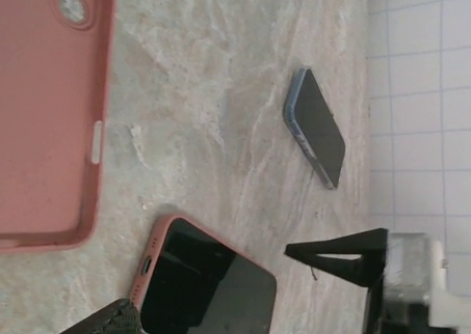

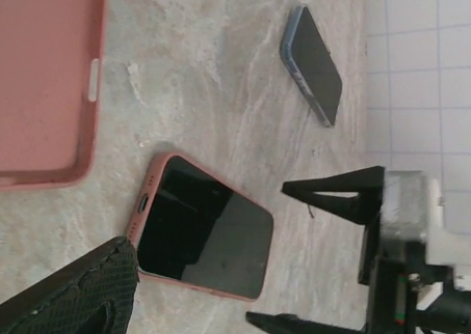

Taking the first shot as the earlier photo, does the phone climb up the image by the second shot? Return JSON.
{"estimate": "yes"}
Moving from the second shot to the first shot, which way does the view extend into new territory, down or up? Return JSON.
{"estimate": "up"}
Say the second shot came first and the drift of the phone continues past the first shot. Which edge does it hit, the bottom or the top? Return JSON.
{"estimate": "the bottom"}
